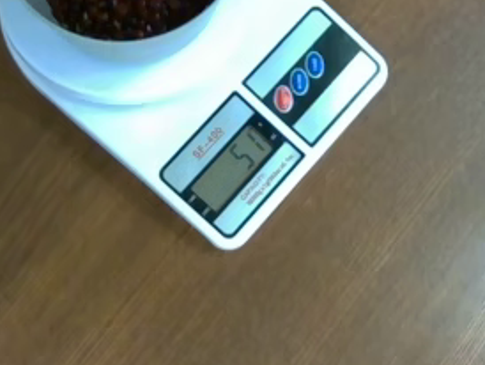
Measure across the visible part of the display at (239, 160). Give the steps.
True size ~ 5.2 cm
Edge pixels: (203, 201), (262, 135)
Apparent size = sqrt((262 - 203)**2 + (201 - 135)**2) = 89 px
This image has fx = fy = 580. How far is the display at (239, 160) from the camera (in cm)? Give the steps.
Distance = focal length * true size / apparent size = 580 * 5.2 / 89 = 33.9 cm
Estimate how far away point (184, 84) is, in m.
0.323
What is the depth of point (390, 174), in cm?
35.3
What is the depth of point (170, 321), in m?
0.333
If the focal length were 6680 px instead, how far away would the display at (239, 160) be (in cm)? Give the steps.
Distance = focal length * true size / apparent size = 6680 * 5.2 / 89 = 390.3 cm
